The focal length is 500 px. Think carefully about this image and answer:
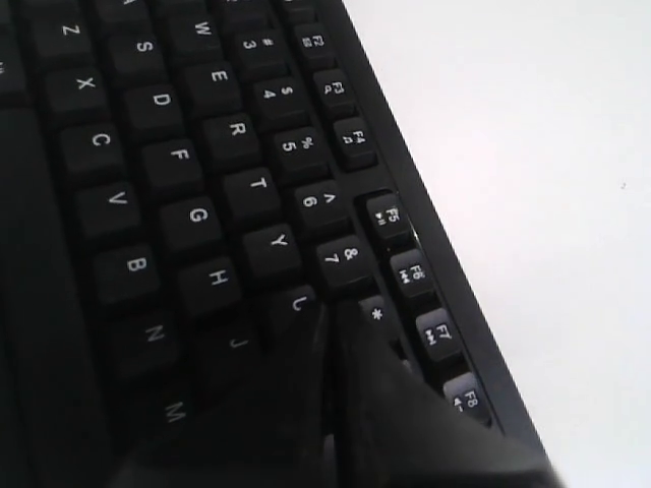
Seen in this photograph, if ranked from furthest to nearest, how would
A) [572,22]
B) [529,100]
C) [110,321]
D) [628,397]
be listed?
[572,22] > [529,100] > [628,397] > [110,321]

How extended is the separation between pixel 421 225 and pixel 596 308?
3.46 inches

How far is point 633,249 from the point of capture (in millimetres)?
211

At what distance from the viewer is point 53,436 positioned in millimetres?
115

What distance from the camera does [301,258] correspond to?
0.477 feet

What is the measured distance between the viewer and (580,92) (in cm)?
23.4

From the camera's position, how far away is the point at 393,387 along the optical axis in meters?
0.077

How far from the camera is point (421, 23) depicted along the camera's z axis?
220mm

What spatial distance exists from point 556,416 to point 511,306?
0.039 m

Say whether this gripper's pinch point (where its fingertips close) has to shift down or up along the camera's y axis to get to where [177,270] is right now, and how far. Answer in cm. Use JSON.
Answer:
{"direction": "up", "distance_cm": 2.1}

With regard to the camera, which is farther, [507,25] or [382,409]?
[507,25]

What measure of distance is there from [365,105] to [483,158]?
0.062 meters

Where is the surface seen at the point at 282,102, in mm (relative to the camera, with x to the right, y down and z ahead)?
(-14, -39, 161)

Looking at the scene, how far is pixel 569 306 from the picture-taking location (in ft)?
0.630

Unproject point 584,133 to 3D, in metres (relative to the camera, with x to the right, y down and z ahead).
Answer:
(0.116, -0.040, 0.226)

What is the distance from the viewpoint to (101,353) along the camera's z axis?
0.125 meters

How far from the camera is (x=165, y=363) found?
0.125 m

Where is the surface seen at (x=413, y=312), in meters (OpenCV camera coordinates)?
(0.026, 0.026, 0.147)

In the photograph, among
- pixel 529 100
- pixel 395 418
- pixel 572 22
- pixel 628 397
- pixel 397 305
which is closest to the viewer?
pixel 395 418

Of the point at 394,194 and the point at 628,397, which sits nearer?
the point at 394,194

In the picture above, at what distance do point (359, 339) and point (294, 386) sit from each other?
22mm

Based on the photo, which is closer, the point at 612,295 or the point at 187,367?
the point at 187,367

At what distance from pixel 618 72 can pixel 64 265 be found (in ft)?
0.839

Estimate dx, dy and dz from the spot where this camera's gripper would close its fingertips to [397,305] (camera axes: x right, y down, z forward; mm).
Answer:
(20, -9, 28)

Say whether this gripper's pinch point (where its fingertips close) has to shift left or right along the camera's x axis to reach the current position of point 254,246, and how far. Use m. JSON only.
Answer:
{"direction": "left", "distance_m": 0.021}

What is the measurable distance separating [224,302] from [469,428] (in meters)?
0.083

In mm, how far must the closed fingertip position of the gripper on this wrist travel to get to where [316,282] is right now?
29
